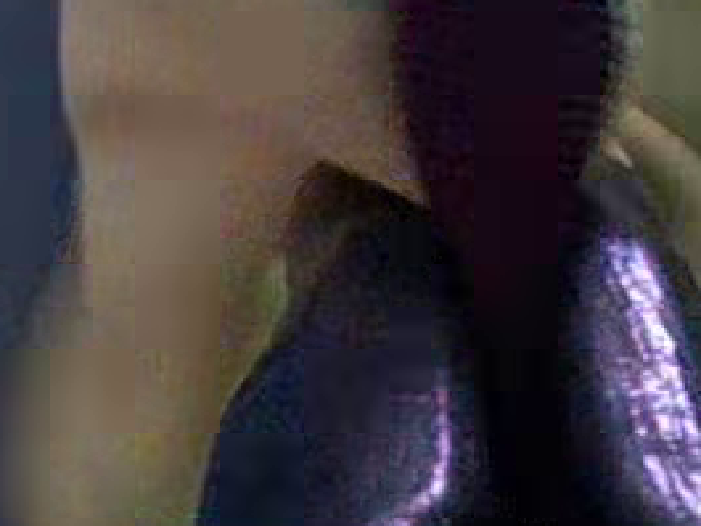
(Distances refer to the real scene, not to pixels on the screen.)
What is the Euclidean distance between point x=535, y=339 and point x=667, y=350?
0.8 centimetres
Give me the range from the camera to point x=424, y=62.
The depth is 6.2 centimetres.
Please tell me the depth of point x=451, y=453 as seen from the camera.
5.8 centimetres from the camera.
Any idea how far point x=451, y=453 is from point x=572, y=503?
Best guess: 0.9 centimetres.
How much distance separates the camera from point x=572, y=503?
Looks like 6.1 centimetres.
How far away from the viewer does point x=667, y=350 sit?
It's 6.1 centimetres away.
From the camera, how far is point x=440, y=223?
Its depth is about 6.8 centimetres.
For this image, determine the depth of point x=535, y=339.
About 6.5 centimetres from the camera.
